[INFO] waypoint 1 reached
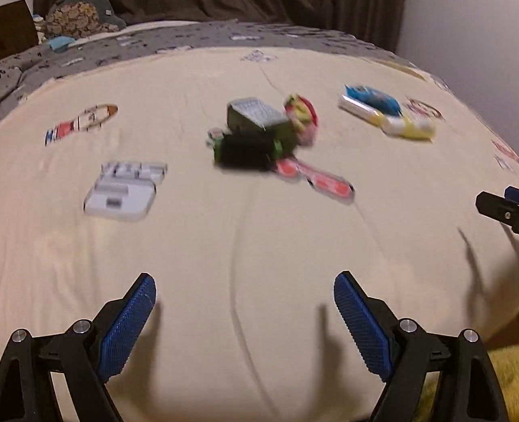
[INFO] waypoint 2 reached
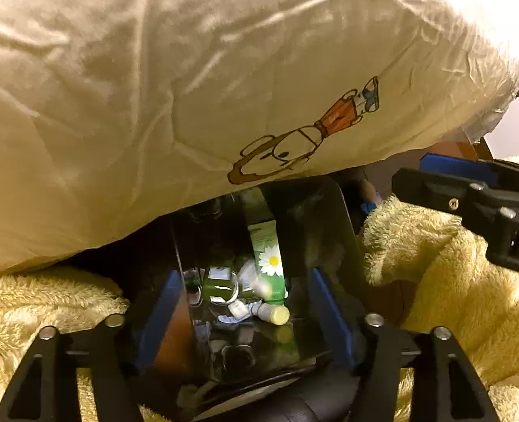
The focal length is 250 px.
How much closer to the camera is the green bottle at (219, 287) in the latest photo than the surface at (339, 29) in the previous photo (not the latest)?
0.913 m.

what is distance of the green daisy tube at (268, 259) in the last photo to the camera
0.391 m.

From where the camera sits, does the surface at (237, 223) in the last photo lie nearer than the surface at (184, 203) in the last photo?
Nope.

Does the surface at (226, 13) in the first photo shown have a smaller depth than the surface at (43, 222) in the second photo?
Nope.

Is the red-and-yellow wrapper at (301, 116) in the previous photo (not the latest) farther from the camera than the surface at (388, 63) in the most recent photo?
Yep.

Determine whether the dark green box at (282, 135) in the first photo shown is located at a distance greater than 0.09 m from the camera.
Yep.

